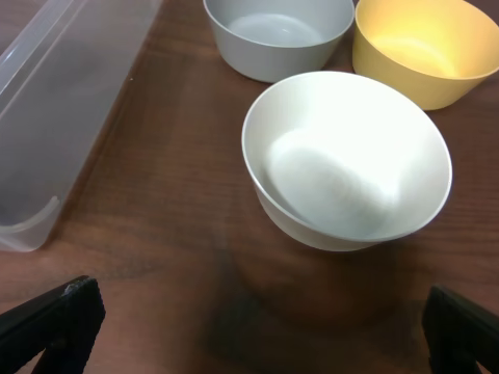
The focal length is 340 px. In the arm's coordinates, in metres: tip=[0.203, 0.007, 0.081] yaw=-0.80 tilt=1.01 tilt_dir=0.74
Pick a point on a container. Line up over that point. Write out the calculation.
Container: at (30, 58)
Where the gripper would land: (248, 352)
Gap right in the image ≈ -0.101 m
Gap up in the image ≈ 0.104 m
Image right, in the arm's axes = (cos(yaw), sin(yaw)) = (cos(-0.80), sin(-0.80)) = (0.697, -0.717)
Image up, in the arm's axes = (-sin(yaw), cos(yaw)) = (0.717, 0.697)
Move = gap right × image right + gap up × image up = -0.101 × (0.697, -0.717) + 0.104 × (0.717, 0.697) = (0.004, 0.145) m
Goal = tip + move = (0.203, 0.007) + (0.004, 0.145) = (0.207, 0.152) m
Length of the move = √(0.004² + 0.145²) = 0.145 m
Lined up to begin with (within 0.02 m)? 0.145 ≥ 0.02, so no
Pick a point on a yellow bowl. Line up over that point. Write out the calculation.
Yellow bowl: at (430, 45)
Where the gripper would land: (248, 352)
Gap right in the image ≈ 0.162 m
Gap up in the image ≈ 0.256 m
Image right, in the arm's axes = (cos(yaw), sin(yaw)) = (cos(-0.80), sin(-0.80)) = (0.697, -0.717)
Image up, in the arm's axes = (-sin(yaw), cos(yaw)) = (0.717, 0.697)
Move = gap right × image right + gap up × image up = 0.162 × (0.697, -0.717) + 0.256 × (0.717, 0.697) = (0.296, 0.062) m
Goal = tip + move = (0.203, 0.007) + (0.296, 0.062) = (0.499, 0.069) m
Length of the move = √(0.296² + 0.062²) = 0.302 m
Lined up to begin with (within 0.02 m)? 0.302 ≥ 0.02, so no
